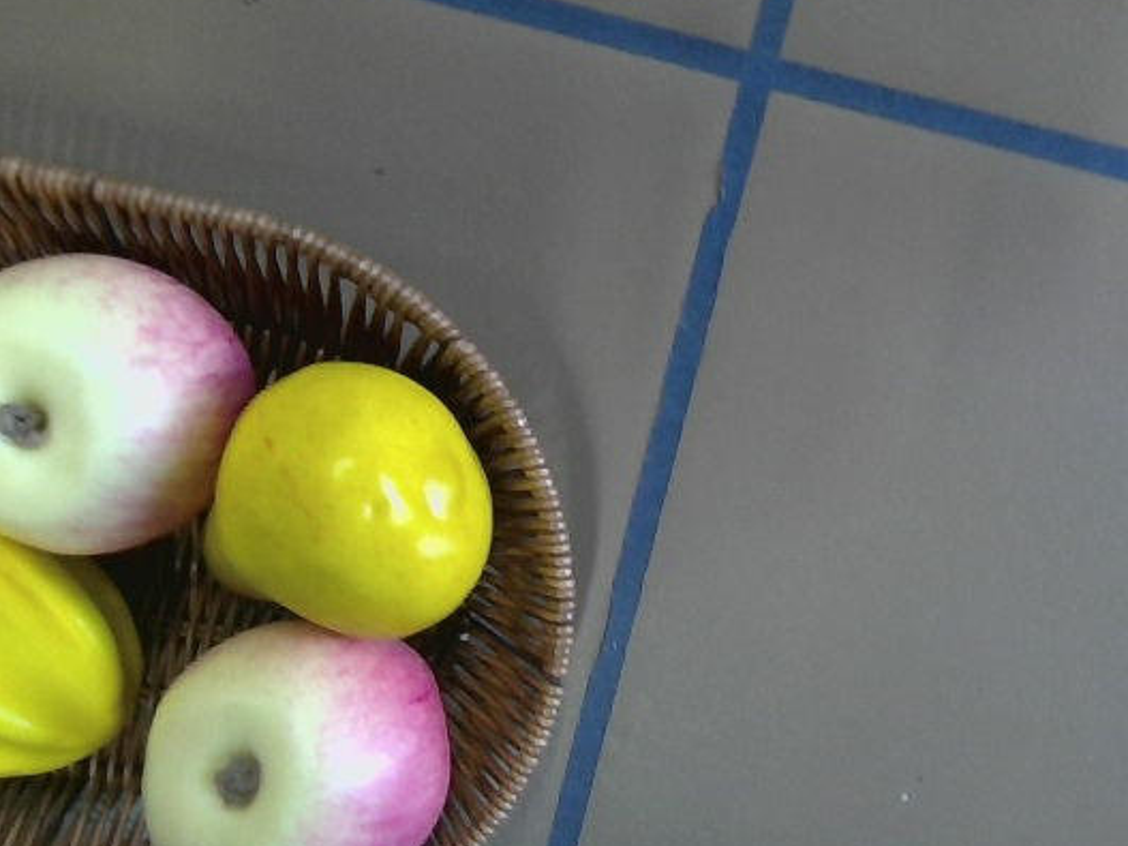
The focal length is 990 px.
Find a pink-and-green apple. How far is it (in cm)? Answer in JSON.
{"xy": [294, 784], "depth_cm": 25.2}
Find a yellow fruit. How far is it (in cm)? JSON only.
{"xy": [352, 510], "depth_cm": 24.5}
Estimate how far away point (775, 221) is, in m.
0.318
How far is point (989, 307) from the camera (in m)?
0.322
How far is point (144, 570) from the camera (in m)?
0.317
